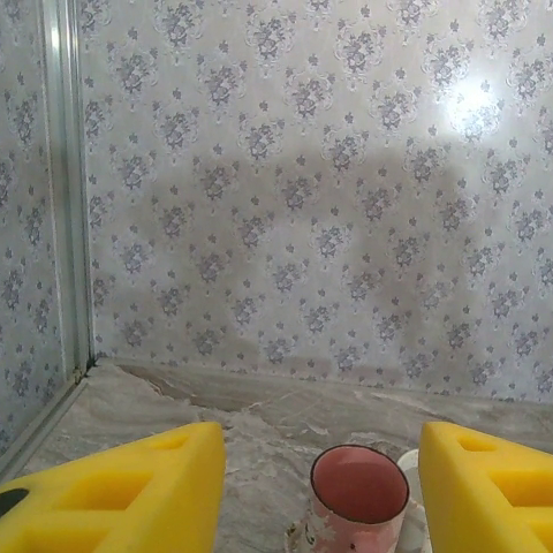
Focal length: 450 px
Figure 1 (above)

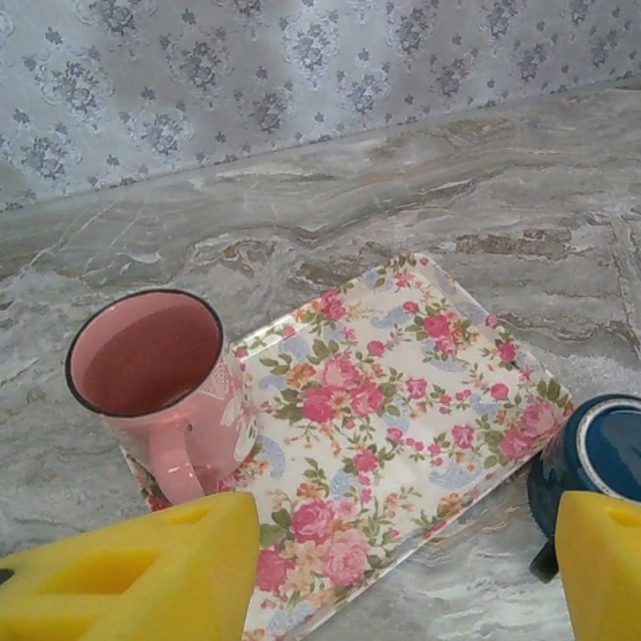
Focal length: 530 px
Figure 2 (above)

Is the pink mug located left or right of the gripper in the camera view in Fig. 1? right
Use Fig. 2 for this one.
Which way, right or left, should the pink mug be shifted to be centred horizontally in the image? right
